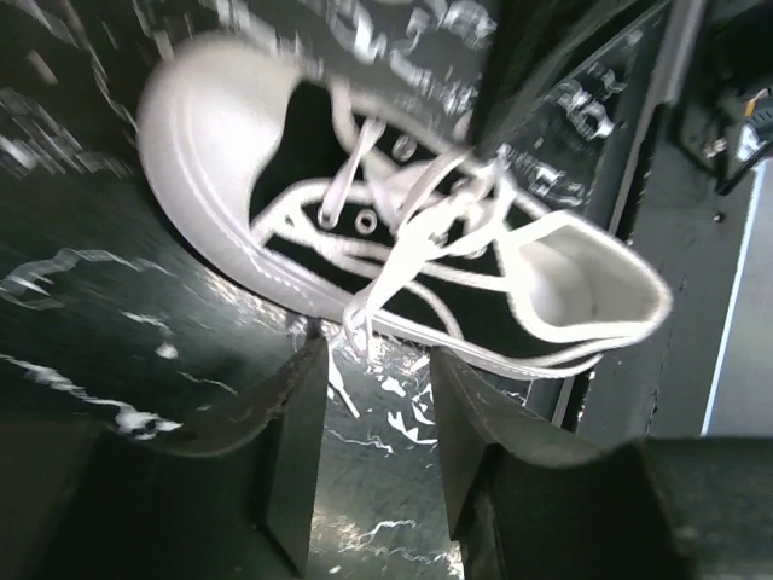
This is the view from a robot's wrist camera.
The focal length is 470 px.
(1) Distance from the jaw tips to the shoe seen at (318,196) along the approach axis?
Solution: 72 millimeters
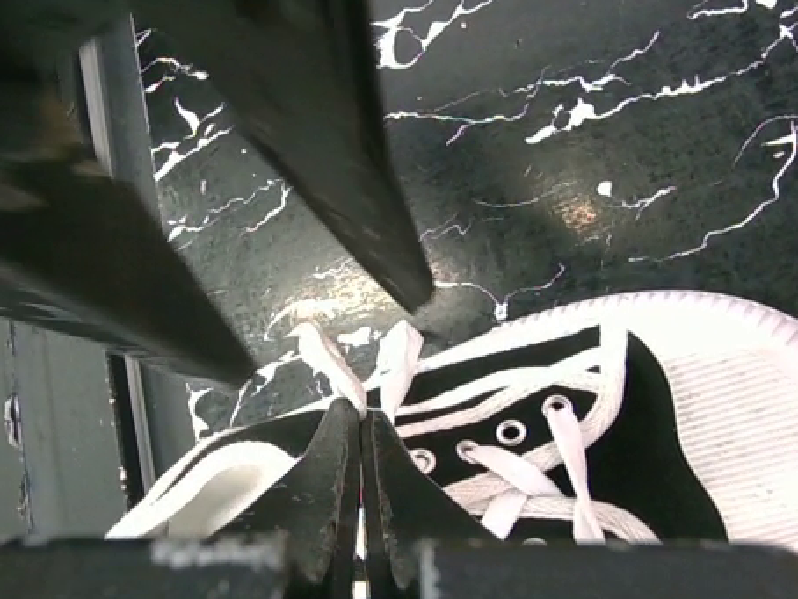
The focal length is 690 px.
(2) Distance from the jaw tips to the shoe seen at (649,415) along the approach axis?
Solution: 27 millimeters
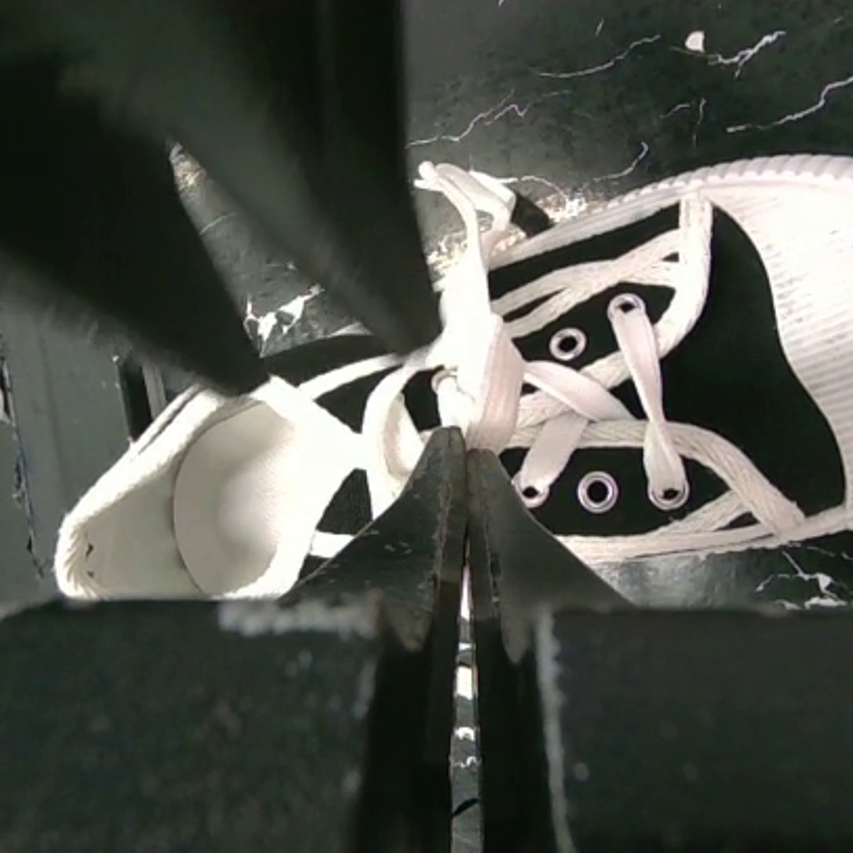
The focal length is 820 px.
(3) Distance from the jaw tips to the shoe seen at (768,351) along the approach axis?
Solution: 35 millimeters
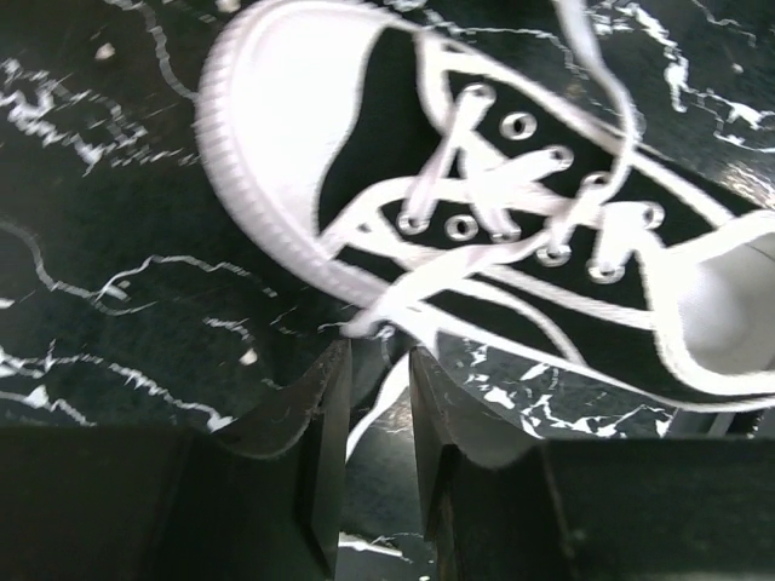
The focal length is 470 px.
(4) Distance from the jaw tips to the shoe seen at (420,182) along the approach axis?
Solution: 39 millimeters
